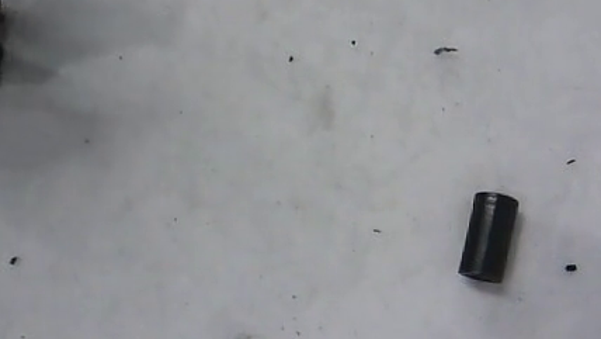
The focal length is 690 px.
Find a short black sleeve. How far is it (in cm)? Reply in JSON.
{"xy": [489, 237], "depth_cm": 27.6}
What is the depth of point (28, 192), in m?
0.33
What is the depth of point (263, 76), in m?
0.32
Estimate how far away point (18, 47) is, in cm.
34.4
